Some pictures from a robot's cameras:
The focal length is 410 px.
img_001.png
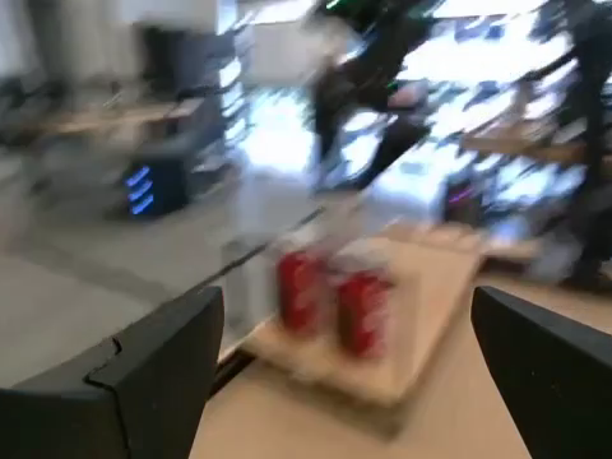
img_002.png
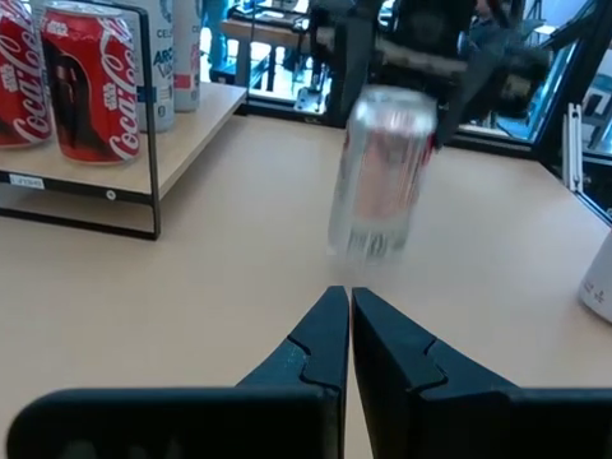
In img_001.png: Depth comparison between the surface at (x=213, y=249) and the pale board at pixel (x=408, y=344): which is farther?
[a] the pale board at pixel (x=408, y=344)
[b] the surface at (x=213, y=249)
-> b
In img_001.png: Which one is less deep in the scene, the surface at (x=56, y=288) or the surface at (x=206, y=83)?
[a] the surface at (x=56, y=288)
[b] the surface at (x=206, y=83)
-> a
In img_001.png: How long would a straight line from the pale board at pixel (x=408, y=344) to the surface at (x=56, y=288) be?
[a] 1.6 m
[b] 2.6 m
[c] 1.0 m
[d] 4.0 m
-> b
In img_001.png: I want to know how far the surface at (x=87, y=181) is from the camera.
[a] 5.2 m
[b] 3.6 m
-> b
